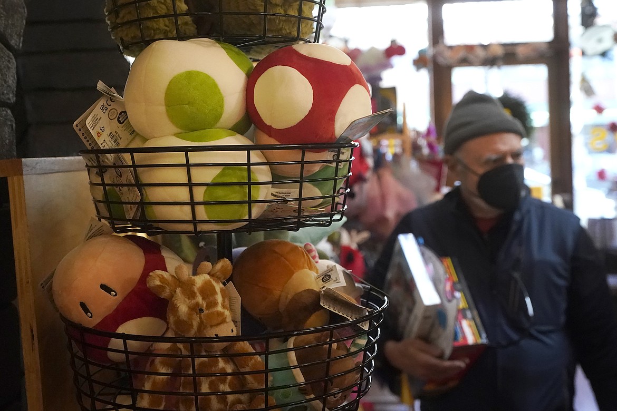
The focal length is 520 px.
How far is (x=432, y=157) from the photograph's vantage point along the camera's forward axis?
8.56ft

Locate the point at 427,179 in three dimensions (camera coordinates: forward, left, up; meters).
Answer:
(2.40, -0.55, 0.12)

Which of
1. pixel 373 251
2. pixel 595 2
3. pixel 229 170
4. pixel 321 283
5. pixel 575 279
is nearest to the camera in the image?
pixel 229 170

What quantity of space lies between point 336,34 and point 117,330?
10.5 ft

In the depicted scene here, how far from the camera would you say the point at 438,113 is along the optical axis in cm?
370

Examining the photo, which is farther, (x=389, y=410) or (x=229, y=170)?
(x=389, y=410)

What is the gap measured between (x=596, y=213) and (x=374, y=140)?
1.87 m

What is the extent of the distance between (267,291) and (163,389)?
13cm

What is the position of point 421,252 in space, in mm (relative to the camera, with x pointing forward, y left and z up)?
(1252, -271, -113)

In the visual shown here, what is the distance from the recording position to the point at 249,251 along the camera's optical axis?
57 cm

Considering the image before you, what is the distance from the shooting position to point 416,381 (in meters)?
1.29

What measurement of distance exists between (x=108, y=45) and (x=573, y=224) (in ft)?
4.39

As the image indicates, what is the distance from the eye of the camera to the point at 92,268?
49 centimetres

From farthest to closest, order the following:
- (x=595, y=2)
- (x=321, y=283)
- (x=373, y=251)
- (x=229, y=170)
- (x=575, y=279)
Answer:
(x=595, y=2), (x=373, y=251), (x=575, y=279), (x=321, y=283), (x=229, y=170)

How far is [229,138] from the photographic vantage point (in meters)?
0.47

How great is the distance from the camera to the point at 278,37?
0.54m

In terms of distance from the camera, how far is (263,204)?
48cm

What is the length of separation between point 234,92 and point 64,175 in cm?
31

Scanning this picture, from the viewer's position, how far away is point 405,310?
1261 millimetres

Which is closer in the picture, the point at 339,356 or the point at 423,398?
the point at 339,356

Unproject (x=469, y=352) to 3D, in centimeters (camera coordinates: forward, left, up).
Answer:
(122, -37, -34)

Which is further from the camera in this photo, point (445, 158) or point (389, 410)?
point (389, 410)

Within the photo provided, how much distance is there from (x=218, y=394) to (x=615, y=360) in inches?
54.2
